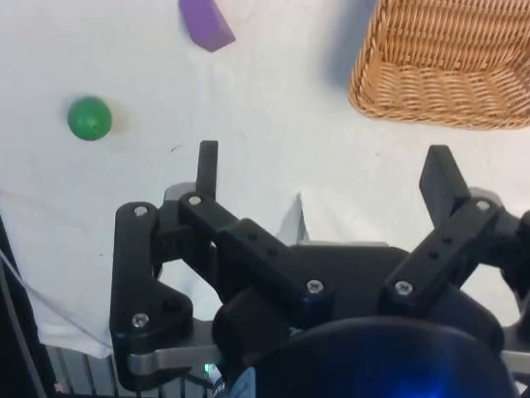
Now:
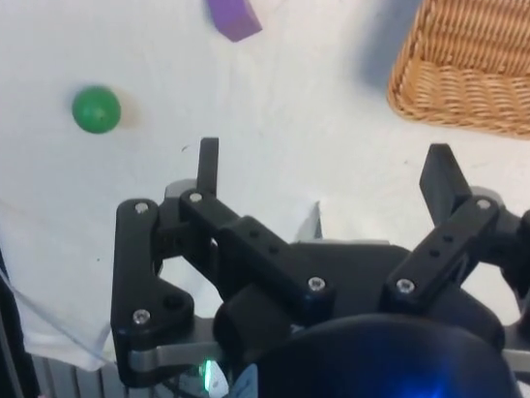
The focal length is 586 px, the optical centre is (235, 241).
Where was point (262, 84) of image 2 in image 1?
[239, 89]
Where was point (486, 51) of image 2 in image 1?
[441, 50]
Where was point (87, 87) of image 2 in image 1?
[80, 99]
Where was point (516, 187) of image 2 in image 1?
[483, 172]
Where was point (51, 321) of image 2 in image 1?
[61, 313]
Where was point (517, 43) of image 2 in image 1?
[469, 41]
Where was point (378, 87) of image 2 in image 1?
[346, 87]
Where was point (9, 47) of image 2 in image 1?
[6, 66]
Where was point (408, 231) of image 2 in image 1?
[387, 221]
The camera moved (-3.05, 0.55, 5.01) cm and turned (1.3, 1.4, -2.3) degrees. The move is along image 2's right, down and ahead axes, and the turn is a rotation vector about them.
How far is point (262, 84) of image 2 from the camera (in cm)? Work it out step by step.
Match in image 1: (239, 89)
Lens distortion: small
Without the rotation = (239, 89) rotated by (-1.3, -1.4, 2.3) degrees = (230, 103)
Shift in x = 230 - 262 = -32 px
Pixels from centre = 230 - 235 = -5 px
Depth = (focal length * move right - pixels from centre * move ahead) / shift = (586 * (-3.05) - (-5) * 5.01) / (-32) = (-1787.3 - (-25.05)) / (-32) = -1762.25 / (-32) = 55.1 cm
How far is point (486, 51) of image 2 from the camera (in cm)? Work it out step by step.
Match in image 1: (441, 50)
Lens distortion: small
Without the rotation = (441, 50) rotated by (-1.3, -1.4, 2.3) degrees = (431, 74)
Shift in x = 431 - 486 = -55 px
Pixels from centre = 431 - 235 = 196 px
Depth = (focal length * move right - pixels from centre * move ahead) / shift = (586 * (-3.05) - 196 * 5.01) / (-55) = (-1787.3 - 981.96) / (-55) = -2769.26 / (-55) = 50.4 cm
